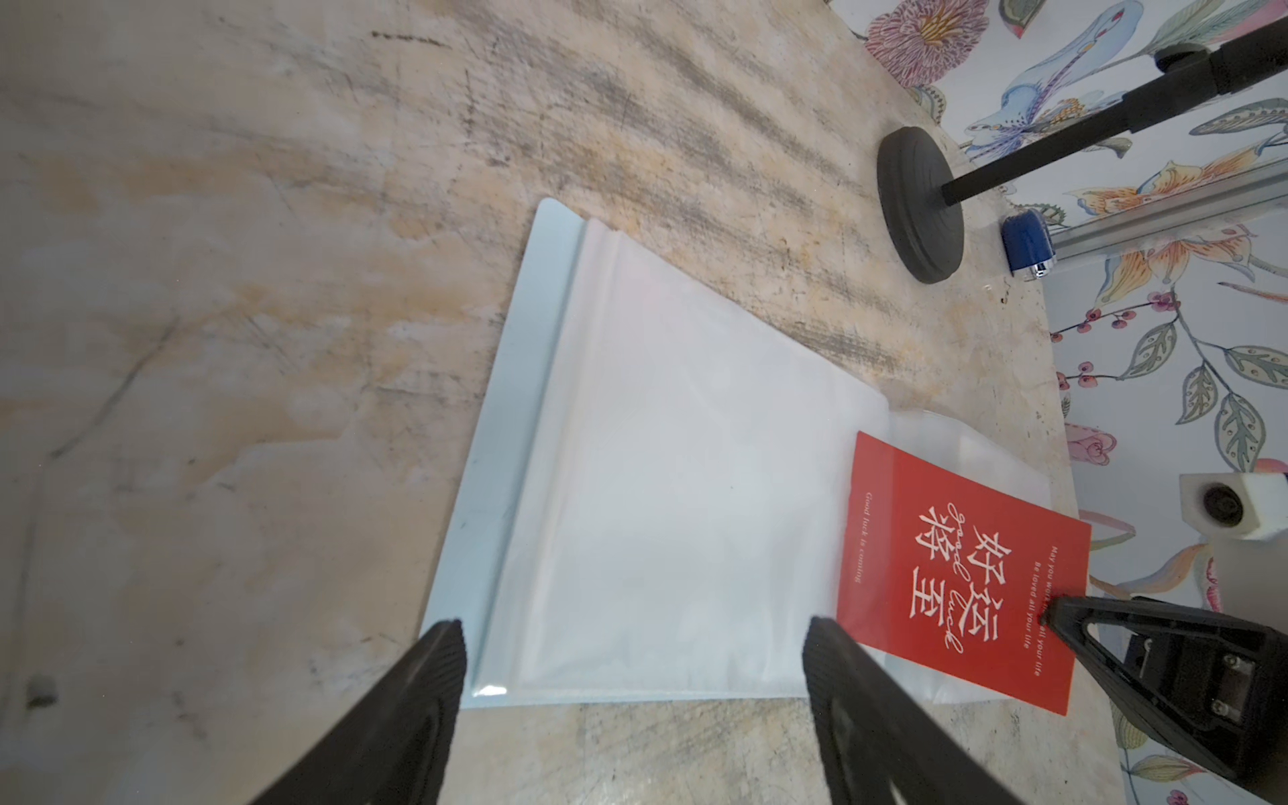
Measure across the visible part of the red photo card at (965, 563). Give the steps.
True size ~ 9.3 cm
Endpoints: (929, 667), (992, 490)
Size in the image = sqrt((992 - 929)**2 + (667 - 490)**2) = 188 px
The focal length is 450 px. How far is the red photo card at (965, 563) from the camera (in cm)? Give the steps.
Distance from the camera = focal length * true size / size in the image = 450 * 9.3 / 188 = 22.3 cm
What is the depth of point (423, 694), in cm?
7.8
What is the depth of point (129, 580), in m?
0.088
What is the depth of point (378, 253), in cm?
12.2
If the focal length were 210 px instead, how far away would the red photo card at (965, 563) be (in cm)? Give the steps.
Distance from the camera = focal length * true size / size in the image = 210 * 9.3 / 188 = 10.4 cm
